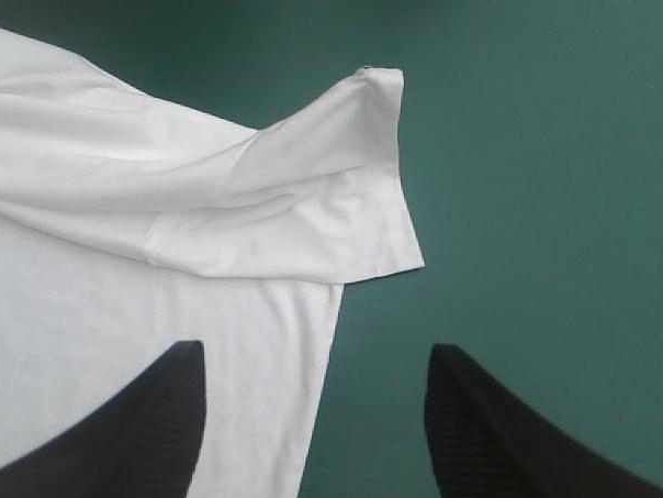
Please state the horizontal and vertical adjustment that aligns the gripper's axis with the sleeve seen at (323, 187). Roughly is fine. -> right by 7 mm / down by 34 mm
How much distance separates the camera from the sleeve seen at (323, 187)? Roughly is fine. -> 404 mm
